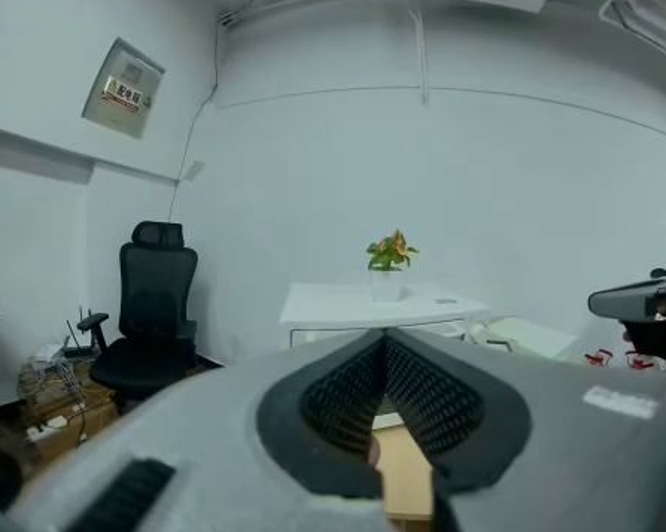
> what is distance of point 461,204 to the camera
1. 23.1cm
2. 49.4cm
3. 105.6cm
3
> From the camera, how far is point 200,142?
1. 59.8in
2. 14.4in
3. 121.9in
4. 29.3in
1
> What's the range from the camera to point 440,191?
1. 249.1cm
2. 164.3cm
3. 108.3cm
3
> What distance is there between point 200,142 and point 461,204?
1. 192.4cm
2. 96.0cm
1
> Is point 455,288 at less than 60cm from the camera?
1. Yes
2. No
2
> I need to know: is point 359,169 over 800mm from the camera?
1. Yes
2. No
1
